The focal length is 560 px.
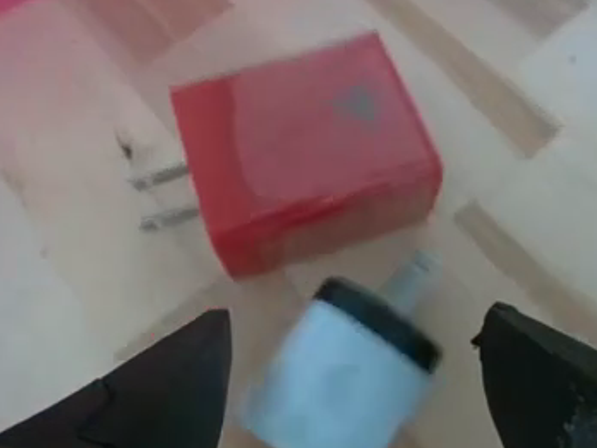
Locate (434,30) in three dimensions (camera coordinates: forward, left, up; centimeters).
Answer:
(18.4, -4.5, 6.4)

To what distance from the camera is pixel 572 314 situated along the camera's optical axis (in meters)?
0.14

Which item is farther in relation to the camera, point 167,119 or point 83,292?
point 167,119

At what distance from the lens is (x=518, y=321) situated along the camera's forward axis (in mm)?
96

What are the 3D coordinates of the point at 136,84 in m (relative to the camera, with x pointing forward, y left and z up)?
(0.183, 0.053, 0.045)

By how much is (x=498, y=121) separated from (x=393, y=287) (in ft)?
0.21

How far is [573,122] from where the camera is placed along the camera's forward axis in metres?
0.17

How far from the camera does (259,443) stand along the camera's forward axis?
5.24 inches

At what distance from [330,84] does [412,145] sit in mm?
25

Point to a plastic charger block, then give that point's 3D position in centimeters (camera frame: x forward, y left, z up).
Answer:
[309, 150], at (12.8, -0.3, 1.7)

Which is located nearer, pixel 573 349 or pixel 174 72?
pixel 573 349

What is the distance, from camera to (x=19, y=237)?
6.36 inches

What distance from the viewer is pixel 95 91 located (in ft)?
0.60

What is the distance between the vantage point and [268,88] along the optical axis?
13.6cm

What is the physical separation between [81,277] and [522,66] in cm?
14.8

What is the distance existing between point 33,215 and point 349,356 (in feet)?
0.36

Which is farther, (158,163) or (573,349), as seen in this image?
(158,163)

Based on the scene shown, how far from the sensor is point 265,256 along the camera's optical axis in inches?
5.48
